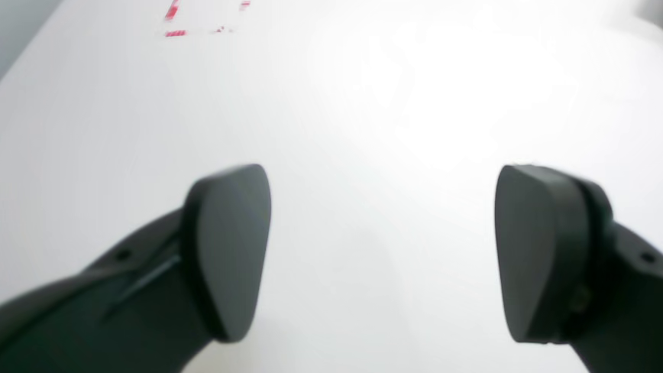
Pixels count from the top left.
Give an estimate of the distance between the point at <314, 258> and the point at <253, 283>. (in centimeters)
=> Around 13 centimeters.
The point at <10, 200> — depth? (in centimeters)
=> Around 34 centimeters.
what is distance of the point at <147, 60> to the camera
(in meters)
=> Around 0.40 meters.
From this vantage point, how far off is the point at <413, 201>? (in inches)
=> Around 9 inches.
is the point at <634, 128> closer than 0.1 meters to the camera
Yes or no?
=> No.
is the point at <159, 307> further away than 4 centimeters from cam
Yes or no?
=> Yes.
